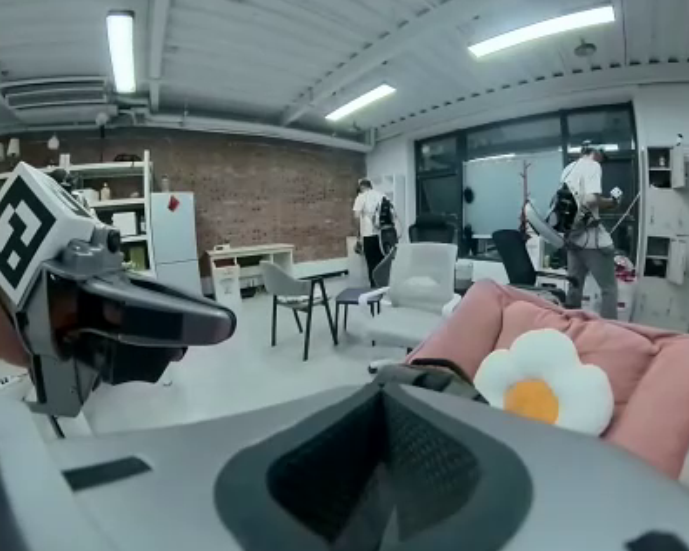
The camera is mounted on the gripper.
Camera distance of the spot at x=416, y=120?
4.01 m.
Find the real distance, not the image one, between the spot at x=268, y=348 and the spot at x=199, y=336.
2.32 m.
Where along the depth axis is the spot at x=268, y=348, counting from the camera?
2.33 m.
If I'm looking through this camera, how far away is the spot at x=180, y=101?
3.01 m.
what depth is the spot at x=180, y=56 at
2.06 m.
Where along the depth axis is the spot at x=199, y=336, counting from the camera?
0.17 m.
